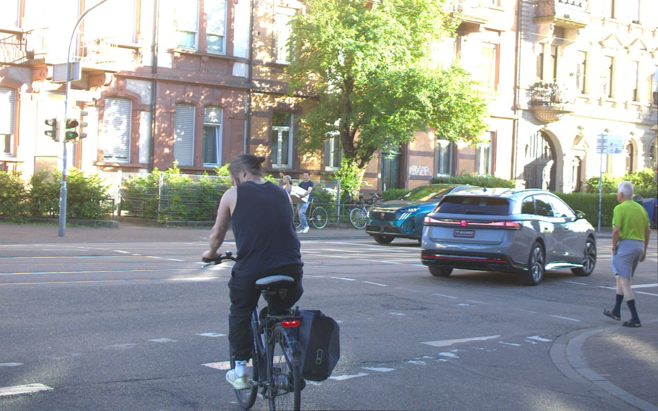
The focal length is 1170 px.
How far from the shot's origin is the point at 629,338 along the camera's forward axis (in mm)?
13395

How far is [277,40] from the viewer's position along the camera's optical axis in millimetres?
40810

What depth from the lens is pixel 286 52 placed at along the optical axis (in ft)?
135

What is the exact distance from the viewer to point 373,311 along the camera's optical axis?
47.5ft

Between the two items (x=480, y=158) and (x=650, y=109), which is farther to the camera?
(x=650, y=109)

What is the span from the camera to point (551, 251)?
19065mm

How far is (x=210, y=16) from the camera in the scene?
38.7 metres

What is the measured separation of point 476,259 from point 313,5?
83.0 ft

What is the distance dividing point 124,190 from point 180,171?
4.00 meters

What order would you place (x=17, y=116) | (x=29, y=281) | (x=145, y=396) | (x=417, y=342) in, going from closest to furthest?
(x=145, y=396), (x=417, y=342), (x=29, y=281), (x=17, y=116)

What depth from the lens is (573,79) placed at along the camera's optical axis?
52460mm

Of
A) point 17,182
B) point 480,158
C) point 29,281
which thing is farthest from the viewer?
point 480,158

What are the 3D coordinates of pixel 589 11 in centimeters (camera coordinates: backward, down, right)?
(-5126, -825, 1148)

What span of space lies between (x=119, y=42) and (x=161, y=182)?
5277 mm

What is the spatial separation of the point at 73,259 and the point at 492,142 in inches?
879

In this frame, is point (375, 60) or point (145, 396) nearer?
point (145, 396)

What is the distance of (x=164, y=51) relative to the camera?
37557 mm

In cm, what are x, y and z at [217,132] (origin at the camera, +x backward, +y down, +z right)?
(-3981, -232, -370)

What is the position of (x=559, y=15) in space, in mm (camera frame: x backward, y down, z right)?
(-50296, -7900, 9977)

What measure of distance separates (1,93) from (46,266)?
16971mm

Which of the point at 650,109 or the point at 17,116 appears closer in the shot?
the point at 17,116

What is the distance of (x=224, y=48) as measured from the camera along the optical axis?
1547 inches

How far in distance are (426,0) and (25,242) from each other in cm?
1841
